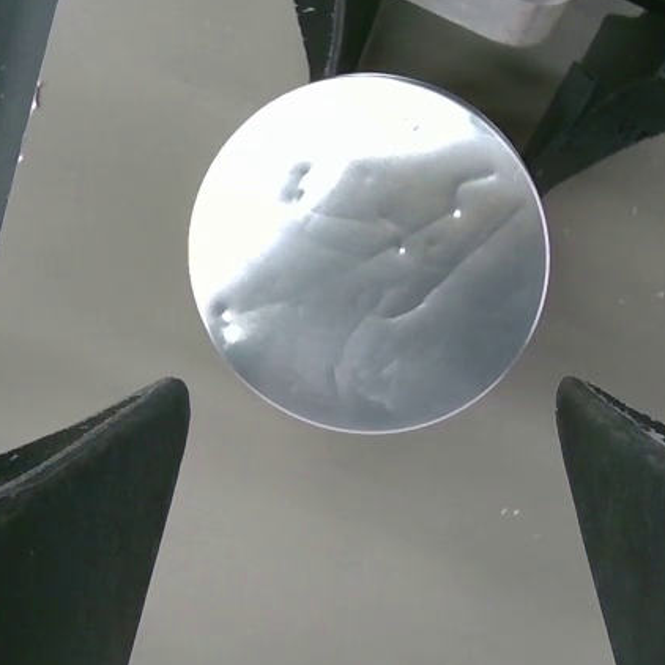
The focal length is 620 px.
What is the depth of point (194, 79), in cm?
22.9
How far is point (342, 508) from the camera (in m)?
0.27
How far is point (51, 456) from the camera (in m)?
0.10
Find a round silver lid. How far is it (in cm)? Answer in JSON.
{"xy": [371, 232], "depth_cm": 14.0}
